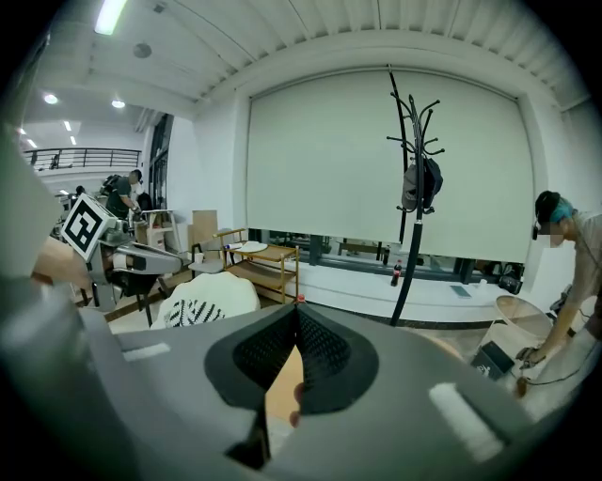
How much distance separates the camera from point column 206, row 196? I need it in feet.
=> It's about 6.0 feet away.
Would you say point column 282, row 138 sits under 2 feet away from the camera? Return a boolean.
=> false
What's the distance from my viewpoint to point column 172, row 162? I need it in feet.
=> About 7.6 feet.
